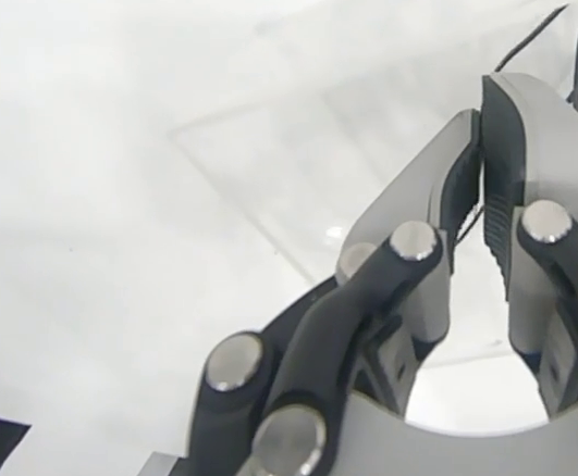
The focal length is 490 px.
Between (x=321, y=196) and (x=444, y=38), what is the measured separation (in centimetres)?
7.2

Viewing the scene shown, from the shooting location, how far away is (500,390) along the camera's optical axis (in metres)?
0.233

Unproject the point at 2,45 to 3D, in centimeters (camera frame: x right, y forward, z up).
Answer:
(-7.4, 16.0, 5.5)

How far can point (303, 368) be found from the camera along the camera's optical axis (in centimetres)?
7.7

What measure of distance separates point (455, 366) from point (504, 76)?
0.528 ft

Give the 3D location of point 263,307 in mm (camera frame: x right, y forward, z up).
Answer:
(-7, 229, -26)

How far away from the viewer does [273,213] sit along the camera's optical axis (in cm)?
18.2

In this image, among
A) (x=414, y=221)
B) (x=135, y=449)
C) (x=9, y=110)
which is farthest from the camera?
(x=135, y=449)

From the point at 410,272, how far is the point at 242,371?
0.027 meters

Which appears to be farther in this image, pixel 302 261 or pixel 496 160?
pixel 302 261

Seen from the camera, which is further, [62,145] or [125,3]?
[62,145]

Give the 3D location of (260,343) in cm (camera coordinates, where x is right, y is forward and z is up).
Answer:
(-0.3, 8.7, -1.5)

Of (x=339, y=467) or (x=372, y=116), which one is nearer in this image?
(x=339, y=467)

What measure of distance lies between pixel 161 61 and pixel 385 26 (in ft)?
0.211

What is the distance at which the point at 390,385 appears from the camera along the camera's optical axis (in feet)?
0.285

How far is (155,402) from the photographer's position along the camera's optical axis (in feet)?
1.056

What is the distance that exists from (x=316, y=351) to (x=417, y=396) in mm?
194

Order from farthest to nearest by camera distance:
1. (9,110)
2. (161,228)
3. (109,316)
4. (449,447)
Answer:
1. (109,316)
2. (161,228)
3. (9,110)
4. (449,447)

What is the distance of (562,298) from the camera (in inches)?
2.76

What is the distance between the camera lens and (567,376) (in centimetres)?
7.3

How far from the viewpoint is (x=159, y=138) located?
6.72 inches

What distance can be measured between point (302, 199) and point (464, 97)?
69 mm

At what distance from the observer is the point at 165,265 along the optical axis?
0.223m
